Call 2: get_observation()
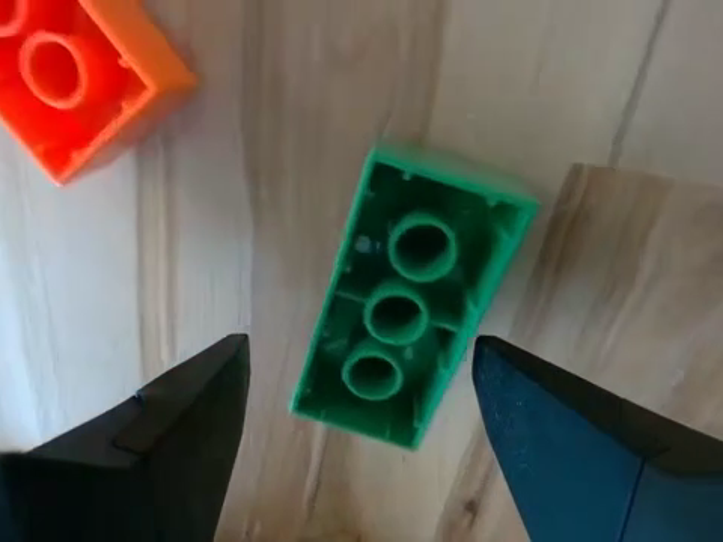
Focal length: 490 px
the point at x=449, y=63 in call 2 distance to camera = 103 mm.
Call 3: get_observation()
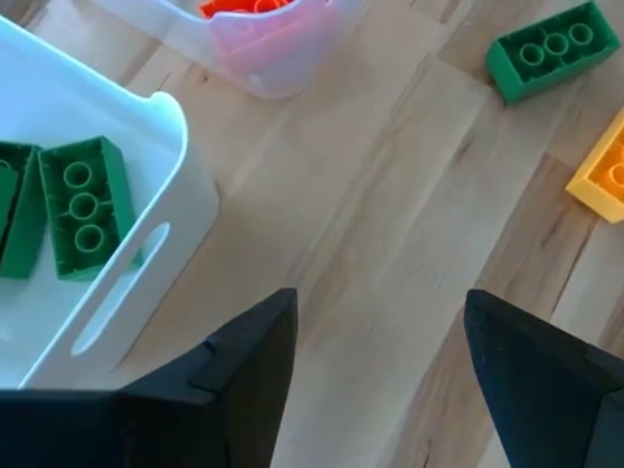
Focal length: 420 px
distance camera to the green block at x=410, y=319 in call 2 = 106 mm.
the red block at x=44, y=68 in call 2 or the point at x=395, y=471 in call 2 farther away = The point at x=395, y=471 in call 2.
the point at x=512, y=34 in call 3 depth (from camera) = 219 mm.
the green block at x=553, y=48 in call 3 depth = 225 mm.
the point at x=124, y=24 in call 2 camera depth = 88 mm.
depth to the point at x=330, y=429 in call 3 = 207 mm.
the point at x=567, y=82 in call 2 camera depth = 103 mm.
